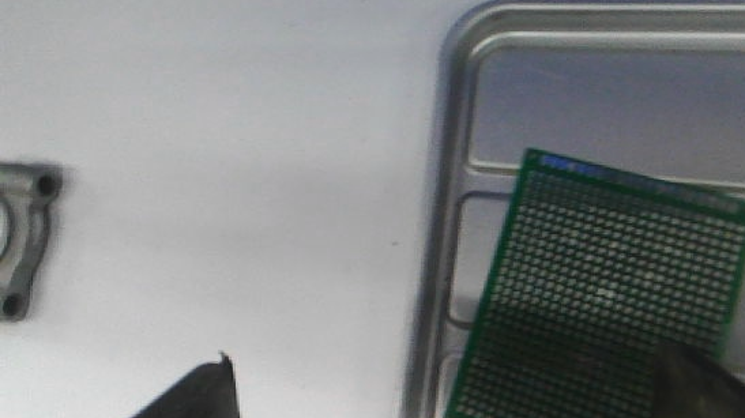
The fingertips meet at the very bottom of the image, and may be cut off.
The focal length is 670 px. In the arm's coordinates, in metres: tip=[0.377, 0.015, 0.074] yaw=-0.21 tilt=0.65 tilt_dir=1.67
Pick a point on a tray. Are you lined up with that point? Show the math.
Tray: at (451, 154)
Spot straight below the gripper: (502, 400)
Gap right in the image ≈ -0.012 m
Gap up in the image ≈ 0.069 m
Image right, in the arm's axes = (cos(yaw), sin(yaw)) = (cos(-0.21), sin(-0.21)) = (0.978, -0.208)
Image up, in the arm's axes = (-sin(yaw), cos(yaw)) = (0.208, 0.978)
Move = gap right × image right + gap up × image up = -0.012 × (0.978, -0.208) + 0.069 × (0.208, 0.978) = (0.003, 0.070) m
Target = tip + move = (0.377, 0.015) + (0.003, 0.070) = (0.380, 0.085) m
Distance to move = √(0.003² + 0.070²) = 0.070 m
Lined up (within 0.02 m)? 0.070 ≥ 0.02, so no
